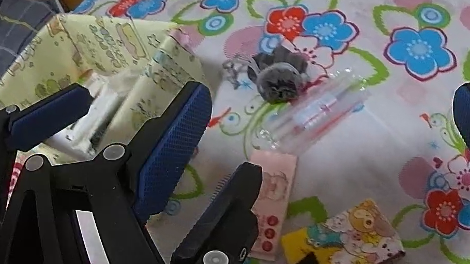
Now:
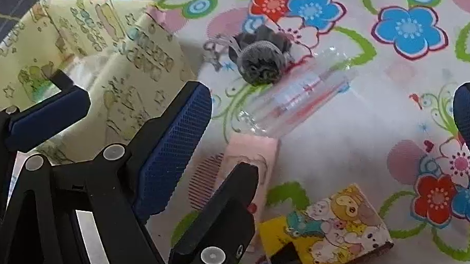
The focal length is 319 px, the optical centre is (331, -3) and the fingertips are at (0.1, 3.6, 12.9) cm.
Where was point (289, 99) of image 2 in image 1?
[308, 118]
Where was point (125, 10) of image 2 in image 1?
[147, 31]
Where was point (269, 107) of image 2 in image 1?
[288, 125]
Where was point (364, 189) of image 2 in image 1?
[379, 203]
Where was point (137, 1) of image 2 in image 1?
[159, 23]
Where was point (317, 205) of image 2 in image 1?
[336, 218]
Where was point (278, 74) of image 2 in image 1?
[296, 93]
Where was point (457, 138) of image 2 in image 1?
[464, 155]
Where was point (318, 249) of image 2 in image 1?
[338, 258]
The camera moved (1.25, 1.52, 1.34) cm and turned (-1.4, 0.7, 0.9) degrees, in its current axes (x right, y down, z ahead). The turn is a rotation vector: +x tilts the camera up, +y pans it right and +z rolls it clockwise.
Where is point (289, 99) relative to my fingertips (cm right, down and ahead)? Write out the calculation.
In image 1: (308, 118)
Lens distortion: small
Corrected for the turn = (308, 118) rotated by (1.4, -0.7, -0.9) degrees = (306, 110)
Shift in x = 306 - 289 = 17 px
Pixels from centre = 306 - 331 = -25 px
Depth = (focal length * move right - pixels from centre * move ahead) / shift = (319 * 1.25 - (-25) * 1.34) / 17 = (398.75 - (-33.5)) / 17 = 432.25 / 17 = 25.4 cm
Right of the camera ≈ -3.5 cm
Down from the camera ≈ 8.5 cm
Offset = (right, down, depth) - fingertips = (-3.5, 8.5, 25.4) - (0.1, 3.6, 12.9) = (-3.6, 4.9, 12.5) cm
Is that point where the fingertips would close? no
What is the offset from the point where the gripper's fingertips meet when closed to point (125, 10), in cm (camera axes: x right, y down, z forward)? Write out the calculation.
In image 1: (147, 31)
Lens distortion: too large to triangulate
Depth by eye ≈ 23.7 cm
Right of the camera ≈ -18.0 cm
Down from the camera ≈ 1.1 cm
Offset = (right, down, depth) - fingertips = (-18.0, 1.1, 23.7) - (0.1, 3.6, 12.9) = (-18.1, -2.5, 10.8) cm
Is that point where the fingertips would close? no
